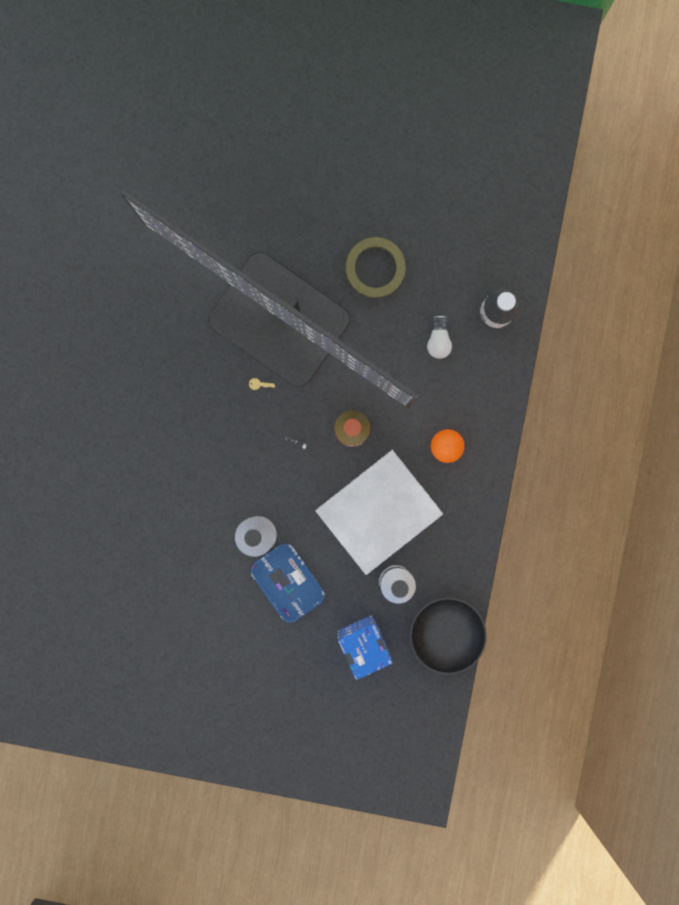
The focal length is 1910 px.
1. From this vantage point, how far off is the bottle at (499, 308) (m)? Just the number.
3.27
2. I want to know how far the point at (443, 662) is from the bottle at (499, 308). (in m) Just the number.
0.66
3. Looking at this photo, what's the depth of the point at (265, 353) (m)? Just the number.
3.47
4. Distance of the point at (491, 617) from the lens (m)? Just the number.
4.11
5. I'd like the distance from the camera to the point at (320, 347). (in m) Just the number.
3.47
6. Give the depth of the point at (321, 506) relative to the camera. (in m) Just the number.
3.38
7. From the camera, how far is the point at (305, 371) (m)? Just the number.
3.46
